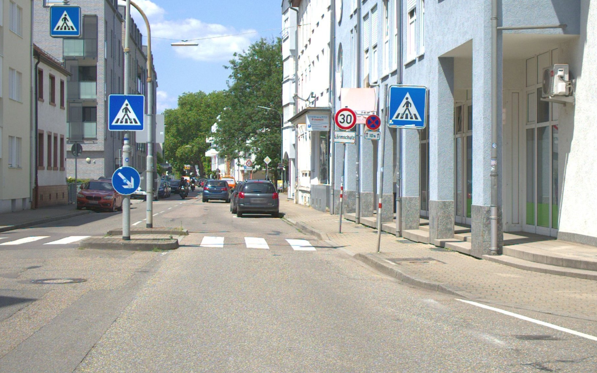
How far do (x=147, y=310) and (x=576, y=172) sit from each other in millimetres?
10255

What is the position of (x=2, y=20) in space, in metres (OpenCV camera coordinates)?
(-10.98, -6.13, 41.55)

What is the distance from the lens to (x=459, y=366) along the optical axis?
9202mm

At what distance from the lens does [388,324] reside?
12.1 meters

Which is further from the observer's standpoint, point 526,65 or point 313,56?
point 313,56

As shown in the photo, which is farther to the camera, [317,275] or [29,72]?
[29,72]

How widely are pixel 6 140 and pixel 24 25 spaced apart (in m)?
6.13

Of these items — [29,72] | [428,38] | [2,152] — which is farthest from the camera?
[29,72]

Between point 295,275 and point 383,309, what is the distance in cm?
459

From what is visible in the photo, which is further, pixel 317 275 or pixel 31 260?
pixel 31 260

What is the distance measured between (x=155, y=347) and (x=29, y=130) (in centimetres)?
3844

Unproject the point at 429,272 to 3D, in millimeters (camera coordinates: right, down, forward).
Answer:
(2057, 1338, 17668)

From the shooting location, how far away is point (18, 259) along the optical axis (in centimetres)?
2092

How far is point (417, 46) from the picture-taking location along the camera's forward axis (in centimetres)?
2736

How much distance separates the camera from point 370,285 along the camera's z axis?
54.6 feet

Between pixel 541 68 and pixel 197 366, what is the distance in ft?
51.4

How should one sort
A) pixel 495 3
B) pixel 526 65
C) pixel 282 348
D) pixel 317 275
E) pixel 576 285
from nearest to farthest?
pixel 282 348 → pixel 576 285 → pixel 317 275 → pixel 495 3 → pixel 526 65

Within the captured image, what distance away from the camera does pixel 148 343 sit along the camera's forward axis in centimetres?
1038

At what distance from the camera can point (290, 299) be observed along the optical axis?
14465 mm

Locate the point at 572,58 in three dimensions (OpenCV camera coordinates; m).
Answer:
(5.03, -2.33, 20.59)

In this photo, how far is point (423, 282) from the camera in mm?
16410

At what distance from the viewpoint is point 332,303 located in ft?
46.0

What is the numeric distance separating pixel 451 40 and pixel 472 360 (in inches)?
562
